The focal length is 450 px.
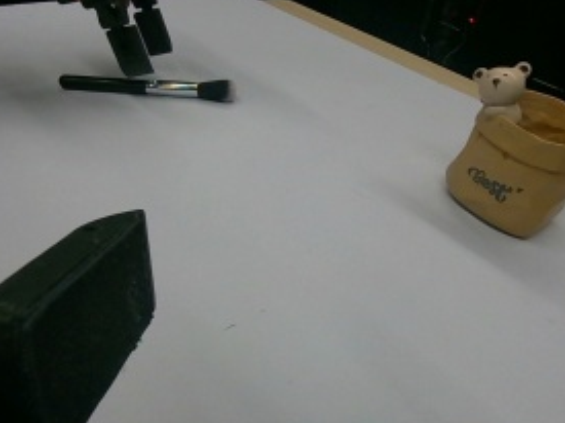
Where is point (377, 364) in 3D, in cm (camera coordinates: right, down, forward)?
(4.7, 7.5, 21.7)

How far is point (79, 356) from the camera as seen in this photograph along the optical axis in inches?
2.72

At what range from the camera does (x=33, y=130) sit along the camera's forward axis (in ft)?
1.159

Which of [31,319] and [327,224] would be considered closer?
[31,319]

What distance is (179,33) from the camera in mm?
535

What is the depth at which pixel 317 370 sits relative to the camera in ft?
0.700

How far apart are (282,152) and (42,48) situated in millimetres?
291

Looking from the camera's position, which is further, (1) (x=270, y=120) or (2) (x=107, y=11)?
(1) (x=270, y=120)

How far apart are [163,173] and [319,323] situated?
0.161 metres

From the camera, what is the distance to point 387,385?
0.687ft

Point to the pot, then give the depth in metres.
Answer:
[524, 163], 0.262 metres

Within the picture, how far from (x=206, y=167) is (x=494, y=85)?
0.203 metres

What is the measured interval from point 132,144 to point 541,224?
0.985 feet

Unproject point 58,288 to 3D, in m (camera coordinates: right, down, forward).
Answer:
(-0.030, 0.010, 0.064)

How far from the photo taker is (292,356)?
21.8cm

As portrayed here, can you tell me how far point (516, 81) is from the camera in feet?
0.844

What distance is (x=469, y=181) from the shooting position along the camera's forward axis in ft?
0.984

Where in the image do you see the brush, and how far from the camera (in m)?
(146, 85), 0.406 m

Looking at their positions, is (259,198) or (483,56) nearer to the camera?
(259,198)
